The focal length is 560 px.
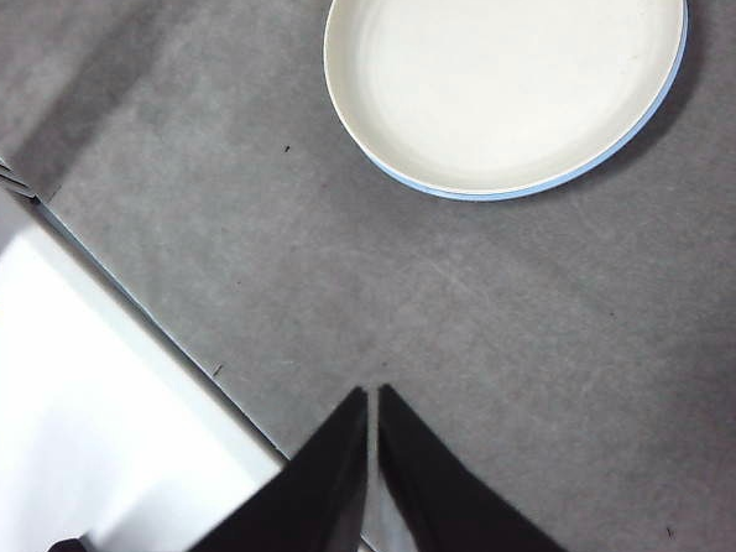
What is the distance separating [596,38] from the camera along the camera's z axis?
32.1 centimetres

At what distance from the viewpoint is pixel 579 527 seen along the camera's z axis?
27.4 cm

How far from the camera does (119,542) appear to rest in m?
0.354

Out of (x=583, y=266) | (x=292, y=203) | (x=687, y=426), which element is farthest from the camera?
(x=292, y=203)

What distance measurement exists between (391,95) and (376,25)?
0.179 feet

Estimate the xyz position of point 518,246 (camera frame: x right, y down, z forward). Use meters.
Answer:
(0.086, -0.017, 0.316)

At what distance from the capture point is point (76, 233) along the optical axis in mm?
433

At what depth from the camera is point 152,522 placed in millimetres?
348

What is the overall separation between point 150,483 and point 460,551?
1.113 feet

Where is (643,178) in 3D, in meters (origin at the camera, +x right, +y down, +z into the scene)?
(0.149, -0.053, 0.302)

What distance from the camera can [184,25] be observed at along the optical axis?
44.7 centimetres

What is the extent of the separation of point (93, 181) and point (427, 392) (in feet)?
1.023

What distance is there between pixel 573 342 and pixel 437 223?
0.339 ft

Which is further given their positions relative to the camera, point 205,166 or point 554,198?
point 205,166

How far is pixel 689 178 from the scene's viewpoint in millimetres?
294

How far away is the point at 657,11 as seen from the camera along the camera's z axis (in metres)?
0.301

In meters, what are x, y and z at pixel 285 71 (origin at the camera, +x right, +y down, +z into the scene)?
(-0.060, -0.148, 0.403)

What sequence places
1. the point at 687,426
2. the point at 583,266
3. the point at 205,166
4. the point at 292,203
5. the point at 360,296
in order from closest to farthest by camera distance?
the point at 687,426 < the point at 583,266 < the point at 360,296 < the point at 292,203 < the point at 205,166

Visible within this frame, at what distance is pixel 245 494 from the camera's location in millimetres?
331

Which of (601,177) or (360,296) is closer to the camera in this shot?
(601,177)

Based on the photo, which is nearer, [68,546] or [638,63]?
[638,63]

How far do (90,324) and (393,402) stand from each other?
0.354m

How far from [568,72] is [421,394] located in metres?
0.204
